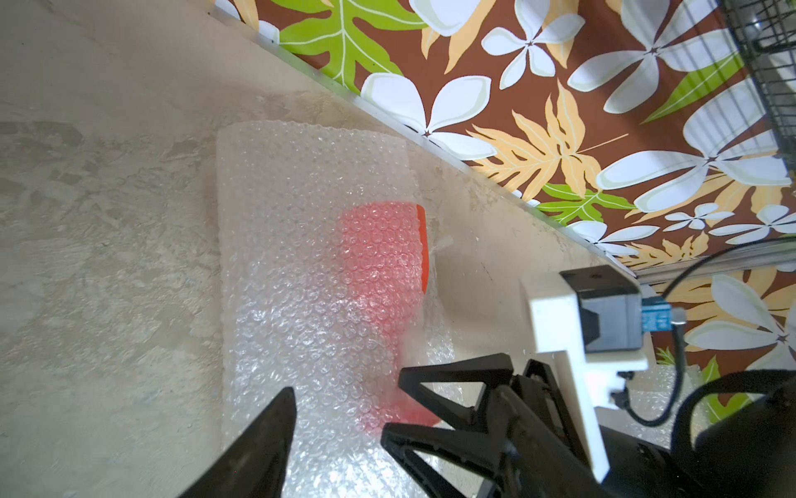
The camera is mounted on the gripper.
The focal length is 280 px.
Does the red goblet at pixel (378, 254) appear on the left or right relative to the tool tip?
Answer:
left
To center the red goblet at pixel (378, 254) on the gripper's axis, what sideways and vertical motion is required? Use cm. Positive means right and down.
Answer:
(-1.6, 3.3)
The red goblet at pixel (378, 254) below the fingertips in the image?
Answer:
no
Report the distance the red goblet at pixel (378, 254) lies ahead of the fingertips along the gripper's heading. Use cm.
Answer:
16.1
